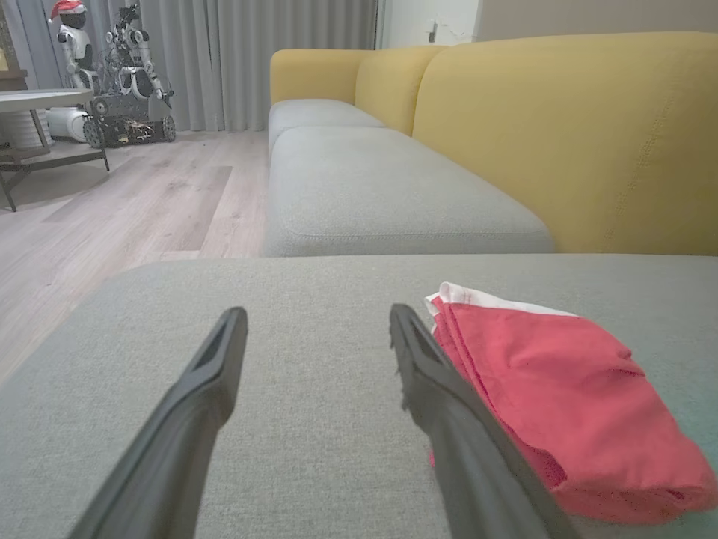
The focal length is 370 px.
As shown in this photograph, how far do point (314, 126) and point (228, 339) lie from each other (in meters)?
1.52

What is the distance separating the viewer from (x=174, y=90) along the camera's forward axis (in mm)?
3219

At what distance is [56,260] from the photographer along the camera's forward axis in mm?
1143

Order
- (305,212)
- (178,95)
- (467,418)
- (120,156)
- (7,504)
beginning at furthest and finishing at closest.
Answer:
(178,95) → (120,156) → (305,212) → (7,504) → (467,418)

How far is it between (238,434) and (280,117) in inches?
78.29

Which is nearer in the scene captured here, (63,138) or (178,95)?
(63,138)

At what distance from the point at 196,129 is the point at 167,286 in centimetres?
356.2

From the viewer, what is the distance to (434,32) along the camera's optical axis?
7.030ft

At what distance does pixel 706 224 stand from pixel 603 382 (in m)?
0.68

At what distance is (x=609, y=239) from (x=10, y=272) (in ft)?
5.39

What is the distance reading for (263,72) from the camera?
334.3cm

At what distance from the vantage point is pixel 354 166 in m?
0.94

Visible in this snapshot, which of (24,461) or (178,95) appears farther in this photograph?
(178,95)

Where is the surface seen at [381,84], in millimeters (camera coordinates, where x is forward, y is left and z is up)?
(2051, -115, 1005)

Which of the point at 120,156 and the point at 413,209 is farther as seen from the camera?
the point at 120,156

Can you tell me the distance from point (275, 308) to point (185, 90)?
3.66m

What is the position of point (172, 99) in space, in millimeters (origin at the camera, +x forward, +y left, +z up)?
(3244, 1723, 1585)

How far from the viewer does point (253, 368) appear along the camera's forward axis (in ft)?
0.98

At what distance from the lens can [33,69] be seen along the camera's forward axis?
9.111ft

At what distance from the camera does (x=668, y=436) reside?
9.26 inches

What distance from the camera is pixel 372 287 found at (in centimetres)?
42.6

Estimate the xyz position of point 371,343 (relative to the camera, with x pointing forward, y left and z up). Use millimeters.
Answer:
(335, -11, -67)

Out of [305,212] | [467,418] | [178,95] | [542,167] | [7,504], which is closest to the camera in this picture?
[467,418]
